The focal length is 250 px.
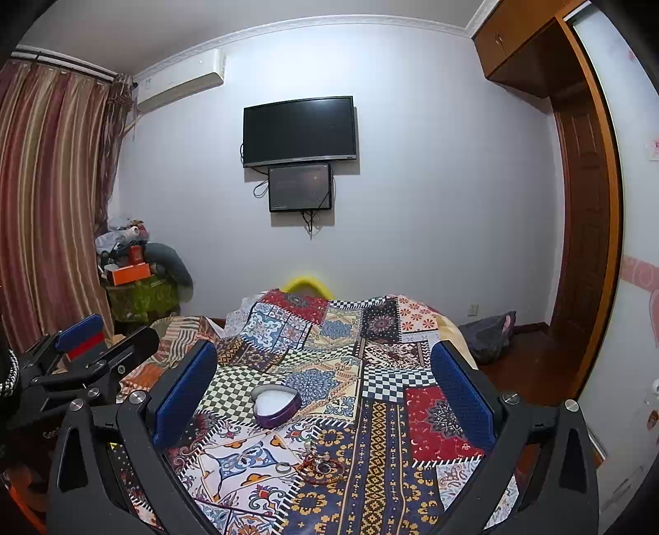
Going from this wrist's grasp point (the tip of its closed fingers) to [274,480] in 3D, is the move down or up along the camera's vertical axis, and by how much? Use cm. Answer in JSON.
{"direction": "down", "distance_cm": 23.1}

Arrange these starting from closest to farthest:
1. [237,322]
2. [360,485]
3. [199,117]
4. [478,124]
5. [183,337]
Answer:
[360,485] → [237,322] → [183,337] → [478,124] → [199,117]

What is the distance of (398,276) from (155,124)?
226.8 centimetres

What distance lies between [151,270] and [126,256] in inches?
8.32

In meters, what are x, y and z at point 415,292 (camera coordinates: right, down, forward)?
(0.636, 0.136, 1.624)

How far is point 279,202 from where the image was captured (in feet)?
4.97

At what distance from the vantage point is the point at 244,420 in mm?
418

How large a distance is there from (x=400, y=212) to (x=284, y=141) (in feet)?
2.79

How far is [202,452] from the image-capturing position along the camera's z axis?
12.27 inches

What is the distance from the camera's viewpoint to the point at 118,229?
1552mm

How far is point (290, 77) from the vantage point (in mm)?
1366

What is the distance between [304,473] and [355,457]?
0.07 metres

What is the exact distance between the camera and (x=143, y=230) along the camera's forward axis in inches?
60.14

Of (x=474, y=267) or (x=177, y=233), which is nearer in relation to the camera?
(x=474, y=267)

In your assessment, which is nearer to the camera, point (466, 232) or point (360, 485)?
point (360, 485)

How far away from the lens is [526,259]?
1461mm

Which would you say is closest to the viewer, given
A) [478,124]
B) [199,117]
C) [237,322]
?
[237,322]

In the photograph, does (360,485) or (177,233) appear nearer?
(360,485)

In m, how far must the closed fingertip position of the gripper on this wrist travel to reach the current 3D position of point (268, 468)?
0.28

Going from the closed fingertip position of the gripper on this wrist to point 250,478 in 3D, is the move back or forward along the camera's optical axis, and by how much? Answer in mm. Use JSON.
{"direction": "forward", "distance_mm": 113}

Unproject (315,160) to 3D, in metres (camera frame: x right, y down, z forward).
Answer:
(-0.034, -0.679, 1.443)

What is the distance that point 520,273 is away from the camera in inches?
58.81

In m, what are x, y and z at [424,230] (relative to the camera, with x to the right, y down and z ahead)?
(0.659, -0.265, 1.524)

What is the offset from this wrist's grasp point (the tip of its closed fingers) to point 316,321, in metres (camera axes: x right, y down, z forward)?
(-0.019, 0.143, 0.781)

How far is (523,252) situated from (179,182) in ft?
8.64

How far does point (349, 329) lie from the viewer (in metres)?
0.90

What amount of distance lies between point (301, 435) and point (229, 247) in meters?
1.54
